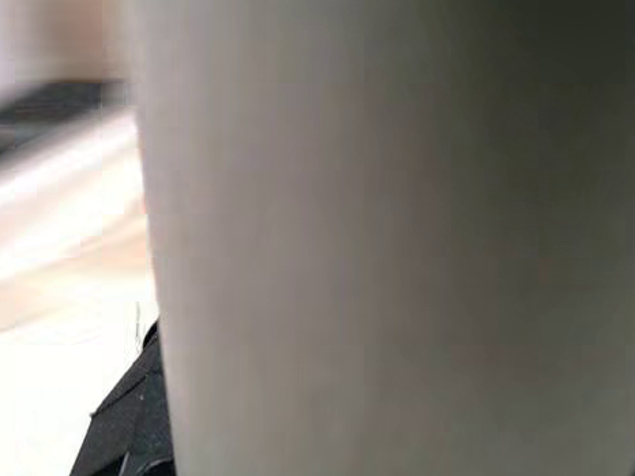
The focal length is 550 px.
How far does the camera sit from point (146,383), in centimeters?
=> 6.8cm
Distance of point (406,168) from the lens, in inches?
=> 1.7in
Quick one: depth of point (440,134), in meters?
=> 0.042m
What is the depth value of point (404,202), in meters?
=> 0.044m
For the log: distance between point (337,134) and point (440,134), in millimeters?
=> 8mm
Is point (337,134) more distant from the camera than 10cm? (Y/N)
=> N
